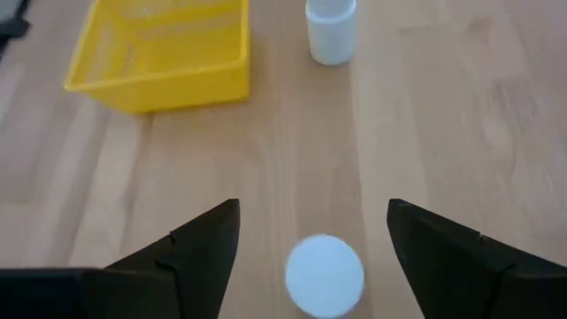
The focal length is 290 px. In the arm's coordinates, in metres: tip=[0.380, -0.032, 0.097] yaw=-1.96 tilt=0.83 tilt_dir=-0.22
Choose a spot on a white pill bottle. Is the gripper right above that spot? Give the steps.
White pill bottle: at (331, 13)
Spot straight below the gripper: (318, 229)
Error right in the picture ≈ 0.017 m
Error up in the picture ≈ 0.162 m
Picture right, in the arm's axes = (cos(yaw), sin(yaw)) = (cos(-1.96), sin(-1.96)) = (-0.379, -0.925)
Picture up, in the arm's axes = (-sin(yaw), cos(yaw)) = (0.925, -0.379)
Move = error right × picture right + error up × picture up = 0.017 × (-0.379, -0.925) + 0.162 × (0.925, -0.379) = (0.143, -0.077) m
New position = tip + move = (0.380, -0.032) + (0.143, -0.077) = (0.523, -0.109) m
Distance to move = √(0.143² + (-0.077)²) = 0.162 m
Lined up (within 0.02 m)? 0.162 ≥ 0.02, so no
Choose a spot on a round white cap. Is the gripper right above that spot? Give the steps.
Round white cap: at (323, 267)
Spot straight below the gripper: (318, 229)
Error right in the picture ≈ 0.002 m
Error up in the picture ≈ -0.018 m
Picture right, in the arm's axes = (cos(yaw), sin(yaw)) = (cos(-1.96), sin(-1.96)) = (-0.379, -0.925)
Picture up, in the arm's axes = (-sin(yaw), cos(yaw)) = (0.925, -0.379)
Move = error right × picture right + error up × picture up = 0.002 × (-0.379, -0.925) + (-0.018) × (0.925, -0.379) = (-0.017, 0.005) m
New position = tip + move = (0.380, -0.032) + (-0.017, 0.005) = (0.363, -0.027) m
Distance to move = √((-0.017)² + 0.005²) = 0.018 m
Lined up (within 0.02 m)? 0.018 < 0.02, so yes
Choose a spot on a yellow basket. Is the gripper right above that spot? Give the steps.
Yellow basket: at (162, 58)
Spot straight below the gripper: (318, 229)
Error right in the picture ≈ -0.160 m
Error up in the picture ≈ 0.199 m
Picture right, in the arm's axes = (cos(yaw), sin(yaw)) = (cos(-1.96), sin(-1.96)) = (-0.379, -0.925)
Picture up, in the arm's axes = (-sin(yaw), cos(yaw)) = (0.925, -0.379)
Move = error right × picture right + error up × picture up = -0.160 × (-0.379, -0.925) + 0.199 × (0.925, -0.379) = (0.245, 0.073) m
New position = tip + move = (0.380, -0.032) + (0.245, 0.073) = (0.625, 0.041) m
Distance to move = √(0.245² + 0.073²) = 0.256 m
Lined up (within 0.02 m)? 0.256 ≥ 0.02, so no
